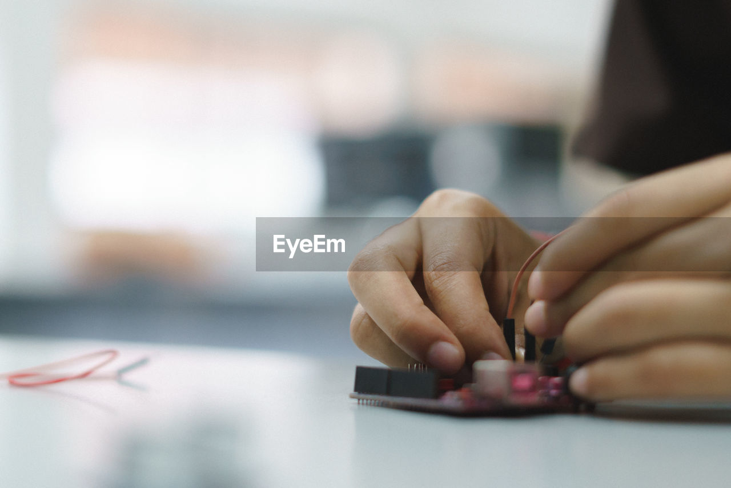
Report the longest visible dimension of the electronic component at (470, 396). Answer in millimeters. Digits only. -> 68
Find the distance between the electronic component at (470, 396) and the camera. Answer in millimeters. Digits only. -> 263
